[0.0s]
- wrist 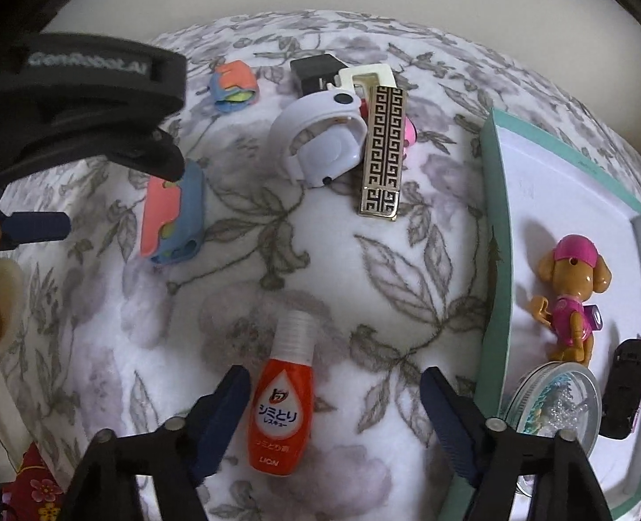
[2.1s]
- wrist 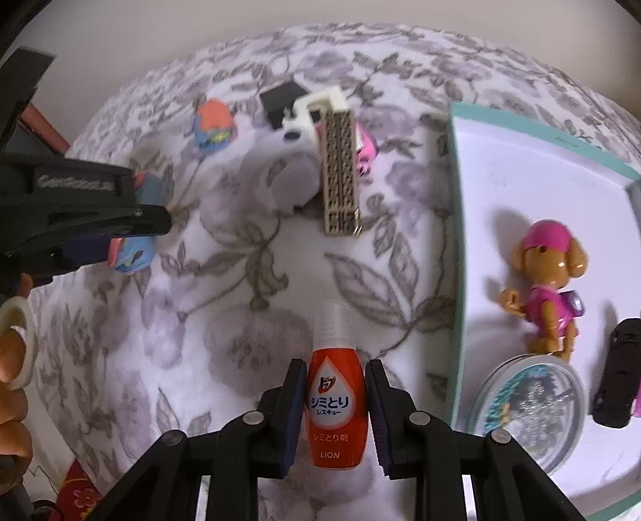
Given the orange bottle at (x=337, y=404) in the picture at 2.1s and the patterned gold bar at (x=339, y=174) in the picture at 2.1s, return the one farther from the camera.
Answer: the patterned gold bar
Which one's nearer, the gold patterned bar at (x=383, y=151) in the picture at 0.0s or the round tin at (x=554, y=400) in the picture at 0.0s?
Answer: the round tin
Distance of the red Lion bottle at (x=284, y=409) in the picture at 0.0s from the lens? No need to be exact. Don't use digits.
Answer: ninety-nine millimetres
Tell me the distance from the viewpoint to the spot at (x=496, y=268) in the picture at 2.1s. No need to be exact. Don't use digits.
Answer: one hundred forty millimetres
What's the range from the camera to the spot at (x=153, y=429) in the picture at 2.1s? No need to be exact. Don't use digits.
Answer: one hundred forty-four millimetres
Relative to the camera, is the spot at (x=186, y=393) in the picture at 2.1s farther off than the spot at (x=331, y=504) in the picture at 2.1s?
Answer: yes
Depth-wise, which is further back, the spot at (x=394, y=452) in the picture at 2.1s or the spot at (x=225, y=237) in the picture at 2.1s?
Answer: the spot at (x=225, y=237) in the picture at 2.1s
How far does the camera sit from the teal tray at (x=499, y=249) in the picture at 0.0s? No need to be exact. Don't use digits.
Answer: one hundred twenty-two millimetres
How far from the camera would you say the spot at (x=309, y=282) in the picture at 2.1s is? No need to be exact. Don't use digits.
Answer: one hundred sixty-three millimetres
